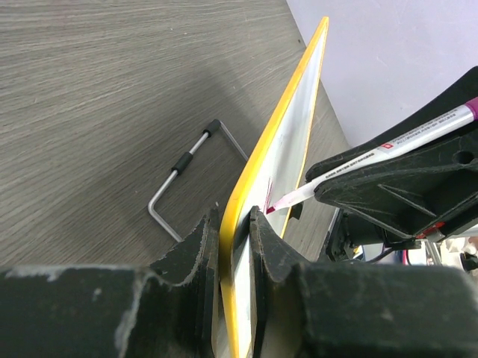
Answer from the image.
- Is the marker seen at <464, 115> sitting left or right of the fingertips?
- Should be right.
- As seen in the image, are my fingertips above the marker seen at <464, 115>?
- No.
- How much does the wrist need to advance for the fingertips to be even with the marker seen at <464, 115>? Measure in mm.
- It's 44 mm.
